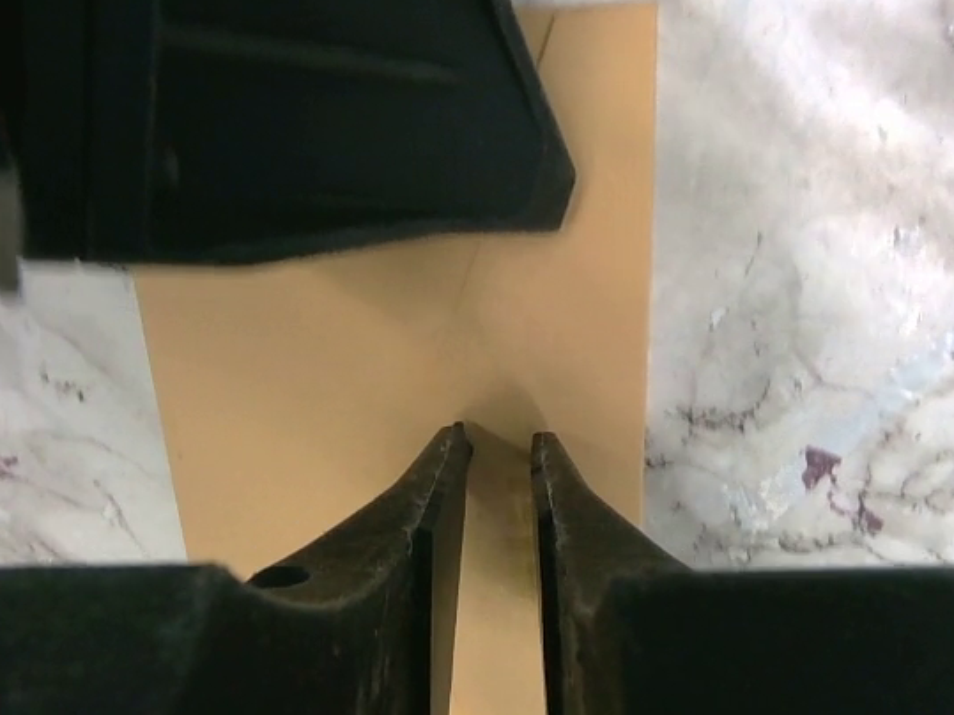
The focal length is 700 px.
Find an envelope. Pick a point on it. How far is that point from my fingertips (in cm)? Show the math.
Where the fingertips would meet: at (503, 450), depth ≈ 14.9 cm
Envelope: at (307, 376), depth ≈ 15.2 cm
Ahead = object depth − fingertip depth = 15.2 − 14.9 = 0.3 cm
Right of the fingertips ≈ -4.3 cm
Down from the fingertips ≈ -1.6 cm
Distance = √(ahead² + right² + down²) = √(0.3² + (-4.3)² + (-1.6)²) = 4.6 cm
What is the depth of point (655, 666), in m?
0.03
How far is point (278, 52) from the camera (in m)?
0.08
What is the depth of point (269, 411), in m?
0.16
